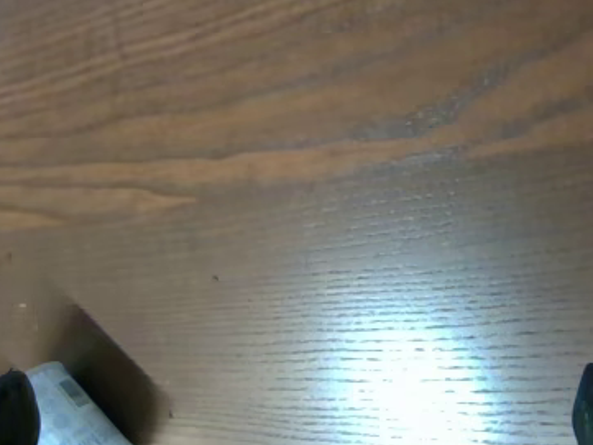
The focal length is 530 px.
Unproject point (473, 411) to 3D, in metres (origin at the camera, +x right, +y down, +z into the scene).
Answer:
(0.083, 0.089, 0.249)

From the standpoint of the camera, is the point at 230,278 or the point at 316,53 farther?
the point at 230,278

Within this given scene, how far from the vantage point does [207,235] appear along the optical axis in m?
0.290

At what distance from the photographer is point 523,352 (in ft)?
0.771

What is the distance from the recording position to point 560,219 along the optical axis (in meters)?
0.218

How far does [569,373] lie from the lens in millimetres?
229

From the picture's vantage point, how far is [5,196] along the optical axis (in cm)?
34.9

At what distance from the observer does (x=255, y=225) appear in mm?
277

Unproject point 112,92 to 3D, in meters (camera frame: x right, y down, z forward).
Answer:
(-0.103, -0.073, 0.298)

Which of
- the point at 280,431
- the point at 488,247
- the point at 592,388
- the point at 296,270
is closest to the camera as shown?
the point at 592,388

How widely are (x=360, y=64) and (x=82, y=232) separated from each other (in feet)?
0.651

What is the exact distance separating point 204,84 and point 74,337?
192mm

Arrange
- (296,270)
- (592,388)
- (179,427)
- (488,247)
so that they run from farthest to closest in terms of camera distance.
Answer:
(179,427) > (296,270) > (488,247) > (592,388)

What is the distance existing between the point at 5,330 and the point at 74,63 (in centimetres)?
20.0

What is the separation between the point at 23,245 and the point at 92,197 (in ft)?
0.242

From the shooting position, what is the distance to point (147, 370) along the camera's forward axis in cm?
32.8

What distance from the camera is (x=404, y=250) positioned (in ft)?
0.812

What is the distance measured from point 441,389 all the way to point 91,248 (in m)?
0.218

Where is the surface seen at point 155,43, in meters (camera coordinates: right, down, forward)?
(-0.075, -0.095, 0.280)

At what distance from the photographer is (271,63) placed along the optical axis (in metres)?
0.256

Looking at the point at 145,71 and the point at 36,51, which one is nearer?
the point at 145,71

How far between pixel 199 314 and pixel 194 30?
0.504ft
